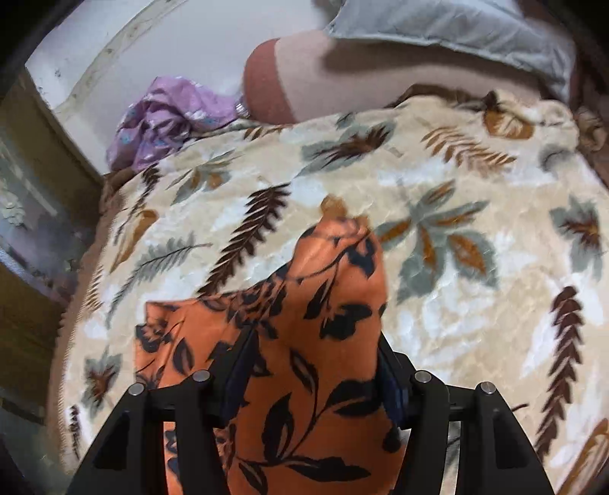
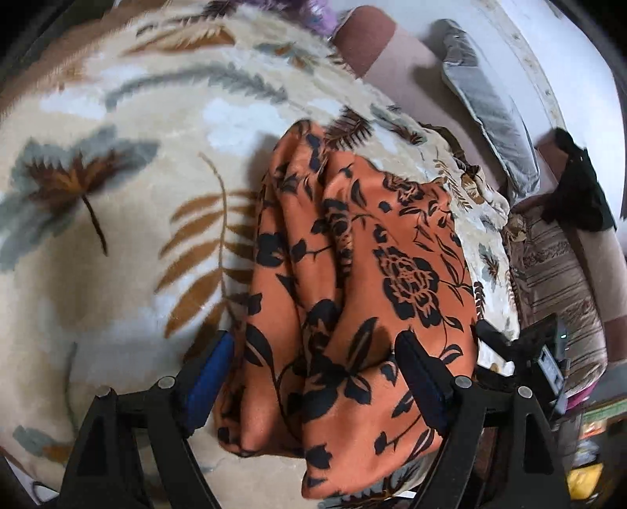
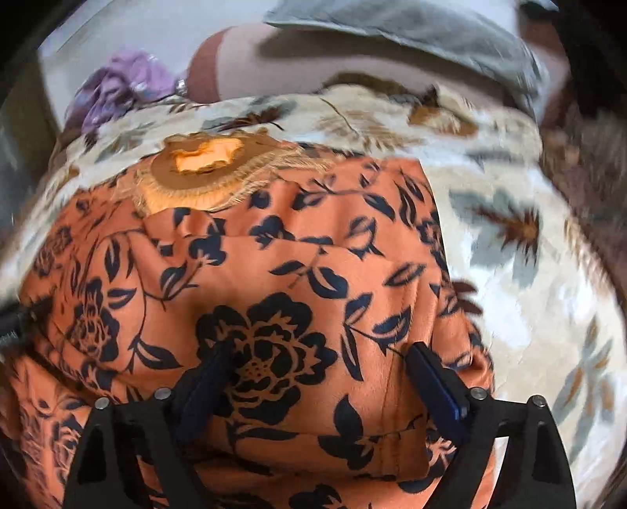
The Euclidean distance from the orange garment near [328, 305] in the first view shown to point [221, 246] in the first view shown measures 202 millimetres.
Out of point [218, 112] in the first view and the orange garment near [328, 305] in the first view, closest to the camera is the orange garment near [328, 305] in the first view.
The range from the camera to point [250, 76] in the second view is 222 millimetres.
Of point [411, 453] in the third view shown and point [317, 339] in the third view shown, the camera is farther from point [317, 339] in the third view shown.
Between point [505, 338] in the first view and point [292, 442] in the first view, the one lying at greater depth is point [505, 338] in the first view.
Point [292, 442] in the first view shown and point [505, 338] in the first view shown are 182 millimetres apart.
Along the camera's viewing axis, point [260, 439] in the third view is 79 millimetres out.
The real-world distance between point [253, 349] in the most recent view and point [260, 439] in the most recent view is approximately 45 millimetres.
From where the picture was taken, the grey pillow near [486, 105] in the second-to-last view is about 374 millimetres away.
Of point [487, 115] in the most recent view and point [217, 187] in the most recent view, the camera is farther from point [487, 115] in the most recent view.
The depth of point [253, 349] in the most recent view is 112 millimetres.
